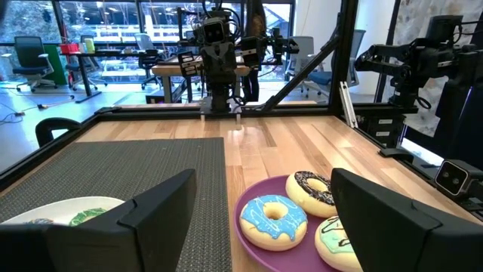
Operator: Would you need to slide right to line up with the blue-iced donut near column 272, row 216?
[a] Yes
[b] No
Robot: a
Operator: What is the full left/right, up/down, forward/back move of the jaws toward the white plate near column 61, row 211?
[a] 0.255 metres left, 0.147 metres up, 0.175 metres forward
[b] 0.255 metres right, 0.147 metres down, 0.175 metres forward
[c] 0.255 metres right, 0.147 metres up, 0.175 metres forward
[d] 0.255 metres left, 0.147 metres down, 0.175 metres forward
Robot: d
Operator: I need to know whether the blue donut near column 285, row 225 is less than 0.3 metres from the hand's fingertips.
[a] No
[b] Yes
Robot: b
Operator: How much more forward travel do the fingers need to be level with the blue-iced donut near column 272, row 216?
[a] 0.155 metres
[b] 0.330 metres
Robot: a
